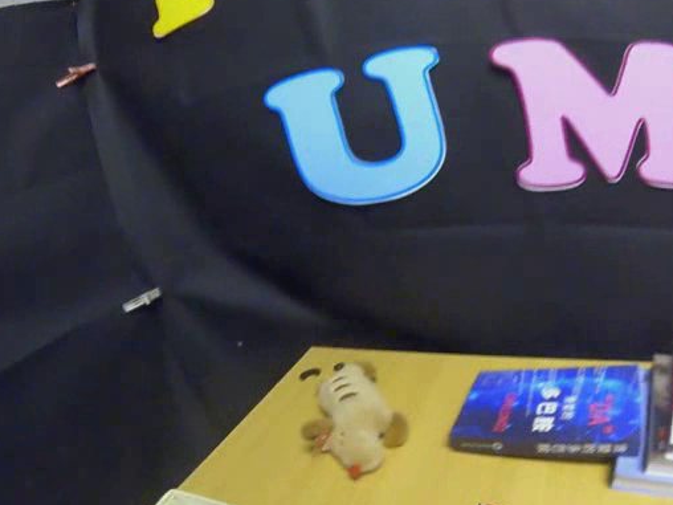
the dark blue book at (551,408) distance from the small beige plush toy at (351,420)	292 millimetres
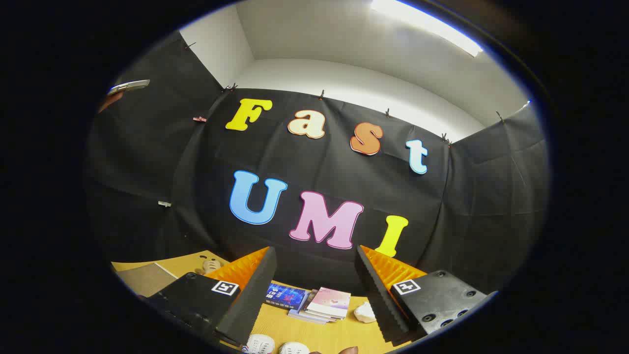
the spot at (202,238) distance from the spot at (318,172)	965 millimetres
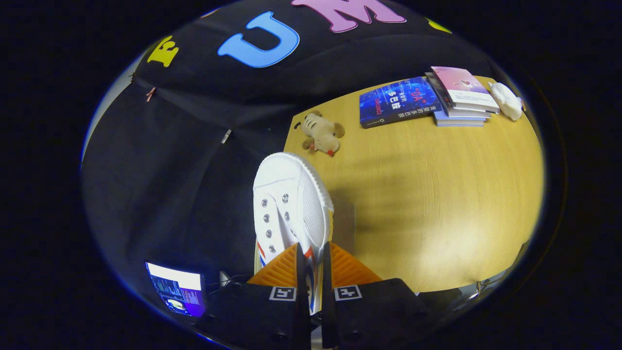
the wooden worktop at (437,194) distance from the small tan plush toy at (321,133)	415 millimetres
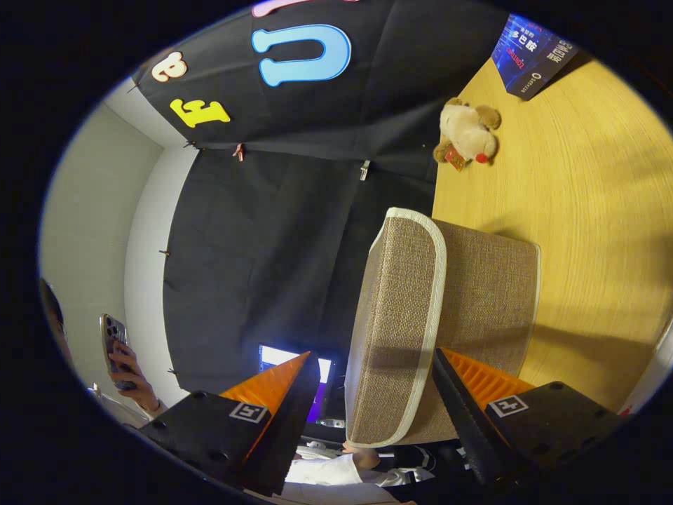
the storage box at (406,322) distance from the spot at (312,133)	1108 millimetres
